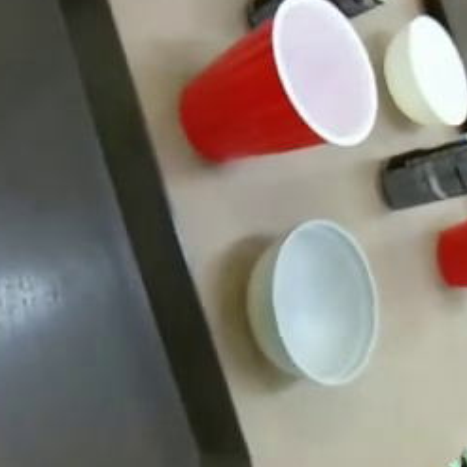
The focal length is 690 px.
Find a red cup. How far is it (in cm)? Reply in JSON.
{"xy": [316, 72], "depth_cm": 45.5}
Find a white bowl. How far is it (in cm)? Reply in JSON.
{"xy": [312, 295], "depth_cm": 48.6}
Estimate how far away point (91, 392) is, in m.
0.37
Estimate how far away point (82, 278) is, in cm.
37.7
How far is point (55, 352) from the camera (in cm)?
35.6
